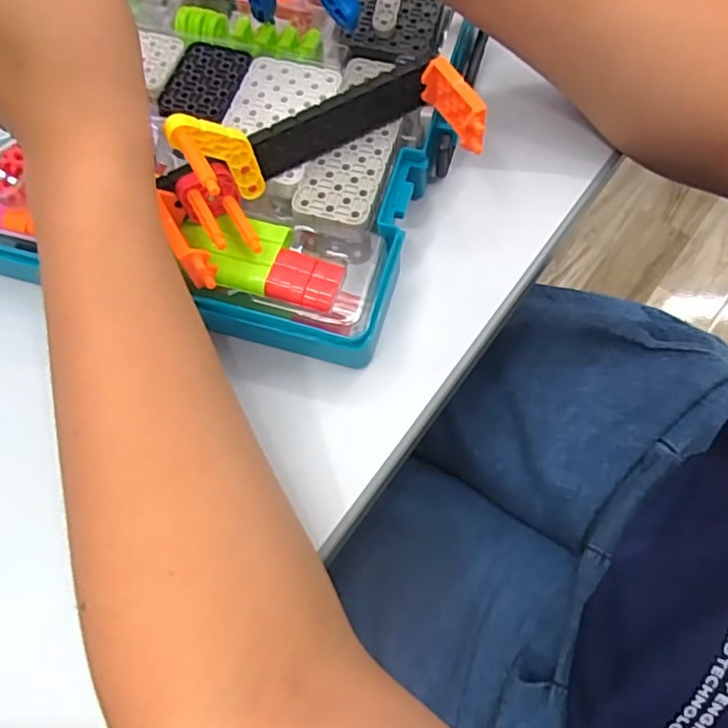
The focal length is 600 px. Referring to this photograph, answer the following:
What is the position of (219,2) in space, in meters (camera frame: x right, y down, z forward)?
(-0.081, -0.205, 0.339)

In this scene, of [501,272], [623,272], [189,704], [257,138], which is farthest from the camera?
[623,272]

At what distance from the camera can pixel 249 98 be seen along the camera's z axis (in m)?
0.310

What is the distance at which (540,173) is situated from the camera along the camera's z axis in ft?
1.087

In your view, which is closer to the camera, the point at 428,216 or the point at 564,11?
the point at 564,11

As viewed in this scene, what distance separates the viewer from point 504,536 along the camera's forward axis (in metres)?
0.424

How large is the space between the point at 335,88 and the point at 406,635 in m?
0.324

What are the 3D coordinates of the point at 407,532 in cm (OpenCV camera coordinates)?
(3.0, 11.3, 40.3)

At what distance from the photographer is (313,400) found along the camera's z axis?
294 mm

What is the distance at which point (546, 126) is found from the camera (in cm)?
34.3

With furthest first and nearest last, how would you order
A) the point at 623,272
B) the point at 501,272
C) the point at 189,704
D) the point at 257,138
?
1. the point at 623,272
2. the point at 501,272
3. the point at 257,138
4. the point at 189,704

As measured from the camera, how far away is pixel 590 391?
0.421 metres

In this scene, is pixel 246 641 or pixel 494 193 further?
pixel 494 193

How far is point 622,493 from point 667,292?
2.273 ft

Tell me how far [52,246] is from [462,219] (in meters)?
0.204

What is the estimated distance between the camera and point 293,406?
294 millimetres

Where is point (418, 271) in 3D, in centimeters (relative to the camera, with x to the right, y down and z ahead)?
(2.9, -4.9, 31.5)

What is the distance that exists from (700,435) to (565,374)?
0.097 metres

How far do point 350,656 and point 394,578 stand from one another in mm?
180

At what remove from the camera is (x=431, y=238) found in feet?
1.059

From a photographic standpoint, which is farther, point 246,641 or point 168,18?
point 168,18

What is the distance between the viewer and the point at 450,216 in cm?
32.8
